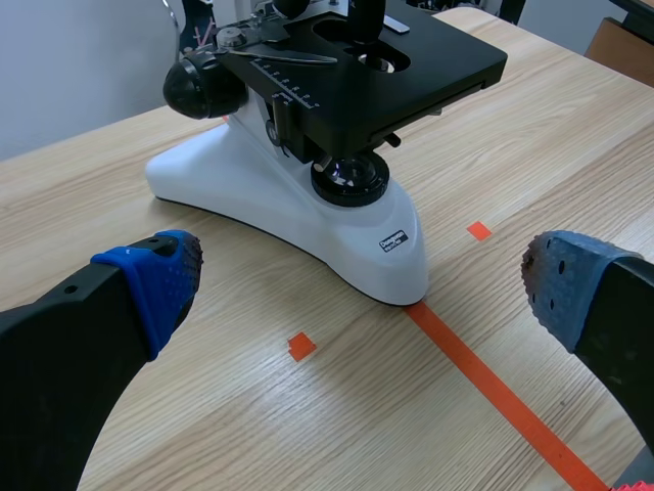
(1) How far does the spot at pixel <263, 172> lie from the point of view of this shot?
[A] 232 millimetres [B] 150 millimetres [C] 361 millimetres
Solution: C
(2) Which of the spot at pixel <117, 154> or the spot at pixel <188, 319> is the shorter distance from the camera?
[A] the spot at pixel <117, 154> [B] the spot at pixel <188, 319>
Solution: B
(3) The spot at pixel <189, 355> from the spot at pixel <390, 246>, distance?
[A] 315 millimetres [B] 545 millimetres [C] 182 millimetres [D] 105 millimetres
Solution: C
(4) What's the distance from my viewpoint to the spot at pixel <189, 355>?
[A] 319 millimetres [B] 495 millimetres
Solution: A
(5) Which is at a greater distance from the camera, the spot at pixel <154, 94> or the spot at pixel <390, 246>?
[A] the spot at pixel <390, 246> [B] the spot at pixel <154, 94>
Solution: B
